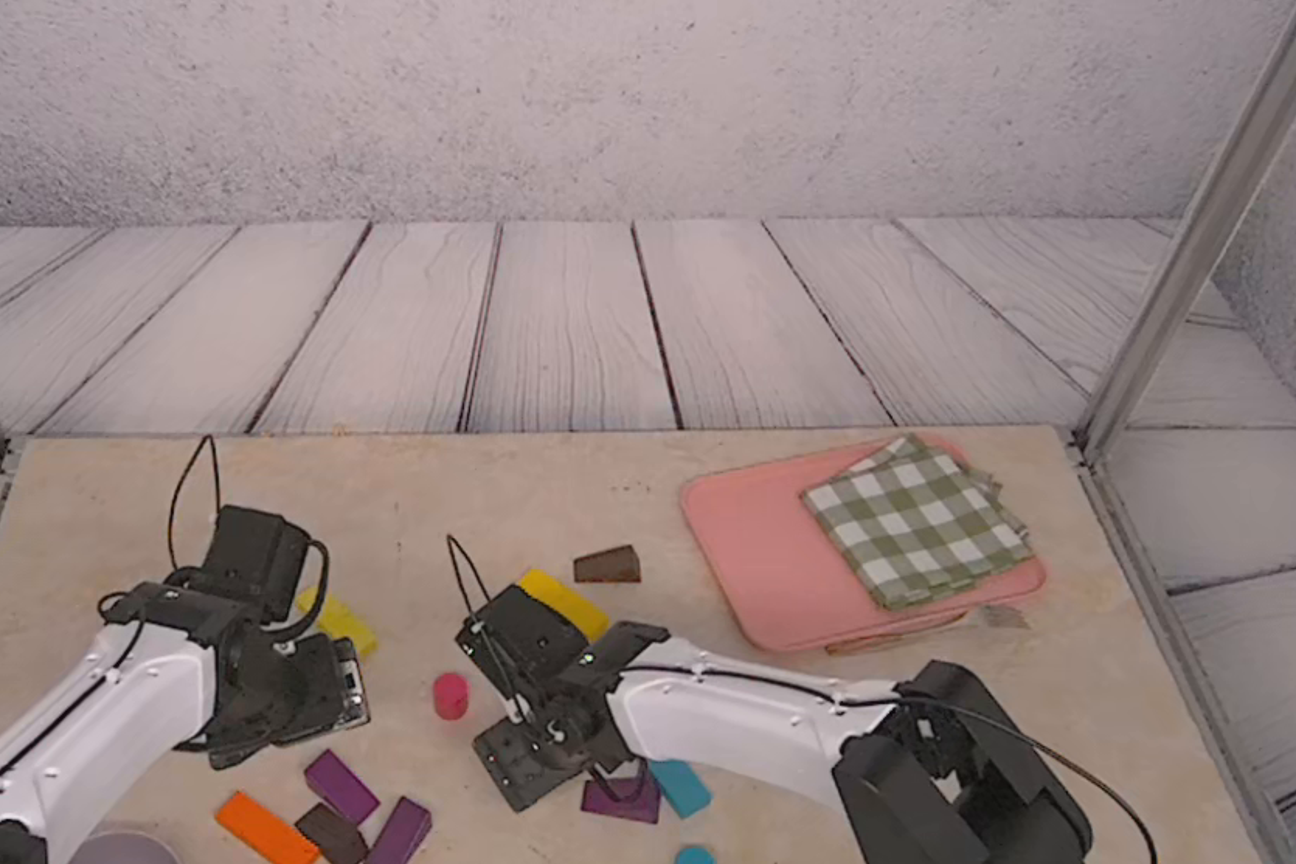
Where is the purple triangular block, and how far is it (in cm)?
(336, 784), 97.3 cm
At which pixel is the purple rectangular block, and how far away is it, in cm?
(404, 835), 93.6 cm
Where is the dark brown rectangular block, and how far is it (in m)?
(337, 843), 0.932 m
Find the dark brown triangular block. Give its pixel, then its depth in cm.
(620, 566), 112.3 cm
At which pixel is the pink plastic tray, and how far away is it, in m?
(846, 549), 1.125 m
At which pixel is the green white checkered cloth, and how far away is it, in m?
(919, 526), 1.139 m
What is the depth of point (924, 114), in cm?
100.4
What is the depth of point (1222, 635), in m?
1.082
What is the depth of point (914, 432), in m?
1.258
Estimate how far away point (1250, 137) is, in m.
0.987
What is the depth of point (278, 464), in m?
1.234
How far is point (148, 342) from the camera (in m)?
1.182
